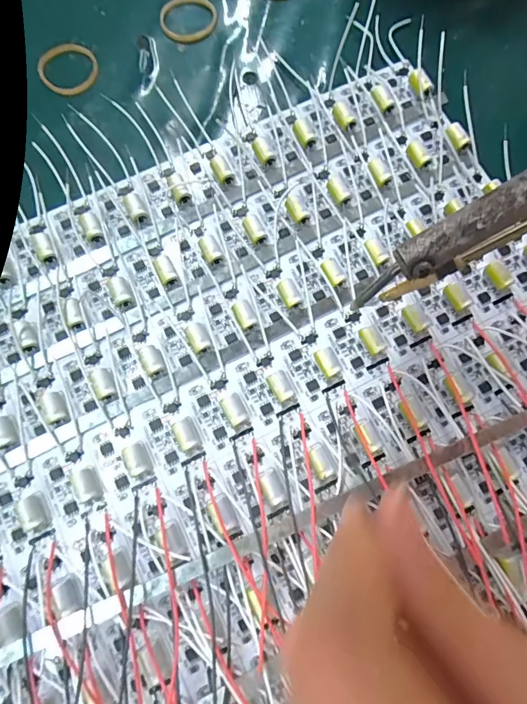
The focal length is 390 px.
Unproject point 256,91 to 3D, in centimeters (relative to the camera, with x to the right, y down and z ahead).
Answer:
(-0.4, -13.7, 20.6)

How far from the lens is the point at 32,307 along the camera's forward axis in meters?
0.179

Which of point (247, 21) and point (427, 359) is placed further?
point (247, 21)

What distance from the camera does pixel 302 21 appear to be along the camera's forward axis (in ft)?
0.715

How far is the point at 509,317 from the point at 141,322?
169 mm

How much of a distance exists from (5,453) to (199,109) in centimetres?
19.0

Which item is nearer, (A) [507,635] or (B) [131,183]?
(A) [507,635]

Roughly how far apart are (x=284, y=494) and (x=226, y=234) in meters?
0.121

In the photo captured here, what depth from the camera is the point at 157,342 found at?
6.95 inches

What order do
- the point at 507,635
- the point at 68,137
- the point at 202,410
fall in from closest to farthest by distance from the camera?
the point at 507,635 < the point at 202,410 < the point at 68,137

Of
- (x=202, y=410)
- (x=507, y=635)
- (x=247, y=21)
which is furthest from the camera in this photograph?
(x=247, y=21)

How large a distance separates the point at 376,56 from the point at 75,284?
0.656 ft

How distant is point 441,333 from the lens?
6.98 inches

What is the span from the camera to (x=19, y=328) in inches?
6.66

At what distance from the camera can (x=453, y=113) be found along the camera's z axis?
0.201 meters

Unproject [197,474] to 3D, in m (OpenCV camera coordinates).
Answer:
(-0.028, 0.052, 0.164)

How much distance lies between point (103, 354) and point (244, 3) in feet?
0.690

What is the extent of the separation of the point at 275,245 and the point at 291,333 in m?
0.043

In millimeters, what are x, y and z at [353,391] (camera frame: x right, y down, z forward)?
(40, 18, 171)

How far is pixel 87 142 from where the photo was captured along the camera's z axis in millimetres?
192

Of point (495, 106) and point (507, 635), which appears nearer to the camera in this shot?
point (507, 635)

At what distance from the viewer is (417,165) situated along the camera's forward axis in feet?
0.623

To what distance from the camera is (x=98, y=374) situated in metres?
0.165
